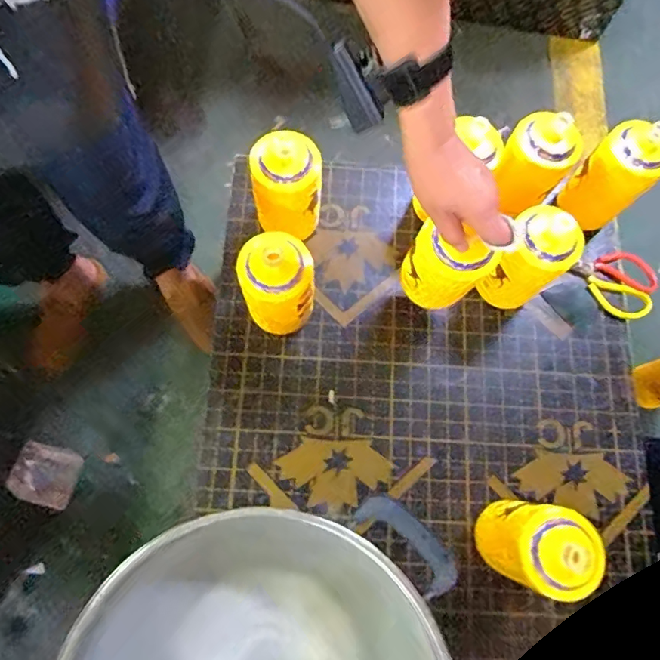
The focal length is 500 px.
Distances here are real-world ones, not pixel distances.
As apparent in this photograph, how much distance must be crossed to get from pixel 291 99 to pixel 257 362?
82.3 centimetres

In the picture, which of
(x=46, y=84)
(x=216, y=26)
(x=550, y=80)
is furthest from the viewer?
(x=550, y=80)

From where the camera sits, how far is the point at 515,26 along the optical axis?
1347 mm

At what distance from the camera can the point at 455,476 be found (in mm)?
684

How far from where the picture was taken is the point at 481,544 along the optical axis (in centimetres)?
64.0

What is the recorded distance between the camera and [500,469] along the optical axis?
27.27 inches

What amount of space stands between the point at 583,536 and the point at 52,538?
939mm

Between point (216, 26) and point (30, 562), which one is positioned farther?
point (216, 26)

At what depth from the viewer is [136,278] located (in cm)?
111.6

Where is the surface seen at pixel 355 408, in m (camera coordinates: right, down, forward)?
(0.036, 0.111, 0.704)

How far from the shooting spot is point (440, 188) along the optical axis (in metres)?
0.474

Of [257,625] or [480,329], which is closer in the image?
[257,625]

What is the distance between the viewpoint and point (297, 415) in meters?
0.698

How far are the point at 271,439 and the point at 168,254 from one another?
341 millimetres

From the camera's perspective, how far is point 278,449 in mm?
684

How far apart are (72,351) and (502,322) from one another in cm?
82.4

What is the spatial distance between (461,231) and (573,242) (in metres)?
0.195

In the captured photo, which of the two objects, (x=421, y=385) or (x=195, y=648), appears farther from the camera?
(x=421, y=385)

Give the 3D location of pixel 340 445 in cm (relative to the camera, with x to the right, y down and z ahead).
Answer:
(1.5, 16.0, 69.0)

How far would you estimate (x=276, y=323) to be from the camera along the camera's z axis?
66.6 cm

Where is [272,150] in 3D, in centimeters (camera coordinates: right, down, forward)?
(-7.0, -21.8, 60.9)

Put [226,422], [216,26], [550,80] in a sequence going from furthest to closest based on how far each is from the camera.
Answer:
1. [550,80]
2. [216,26]
3. [226,422]

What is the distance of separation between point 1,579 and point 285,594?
0.686m
